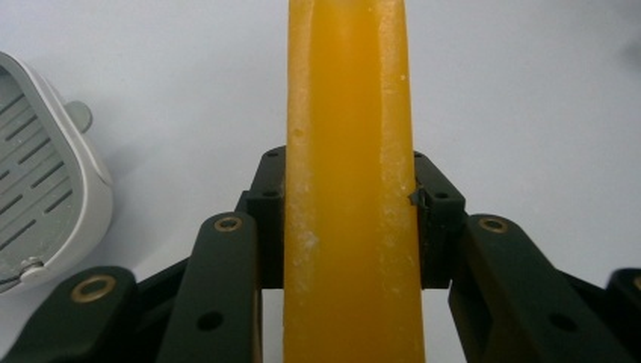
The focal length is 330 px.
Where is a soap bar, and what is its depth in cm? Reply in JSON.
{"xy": [353, 321], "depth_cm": 7.4}
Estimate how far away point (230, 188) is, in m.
0.214
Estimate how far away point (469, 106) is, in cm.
24.6
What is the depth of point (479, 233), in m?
0.072
